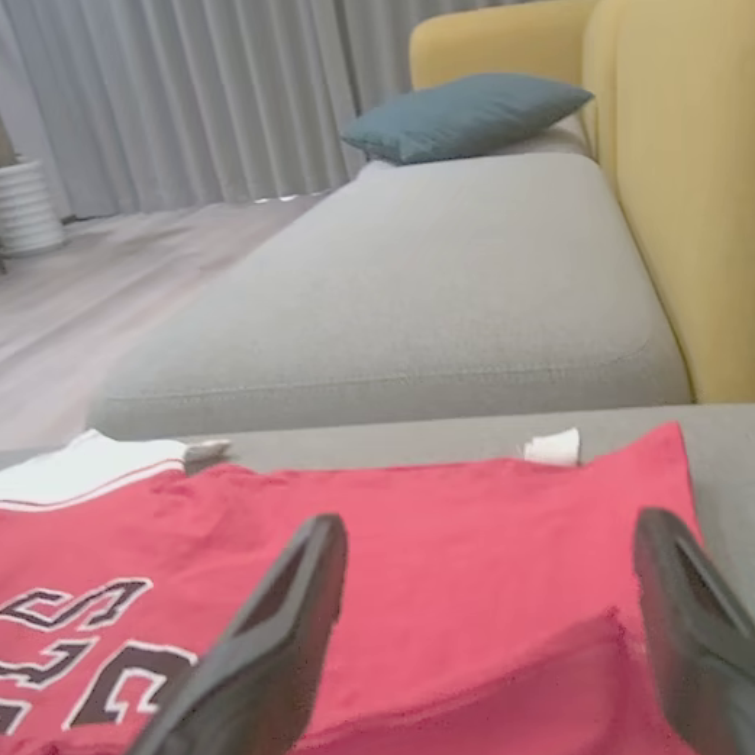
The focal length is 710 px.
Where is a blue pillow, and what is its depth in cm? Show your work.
Location: (487, 110)
Edges: (360, 148), (573, 86)
Apparent size = sqrt((573 - 360)**2 + (148 - 86)**2) = 222 px
Real size ~ 51.5 cm
Depth = focal length * real size / apparent size = 710 * 51.5 / 222 = 164.7 cm
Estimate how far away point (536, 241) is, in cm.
82.9
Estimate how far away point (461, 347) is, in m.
0.612
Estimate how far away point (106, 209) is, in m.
3.783
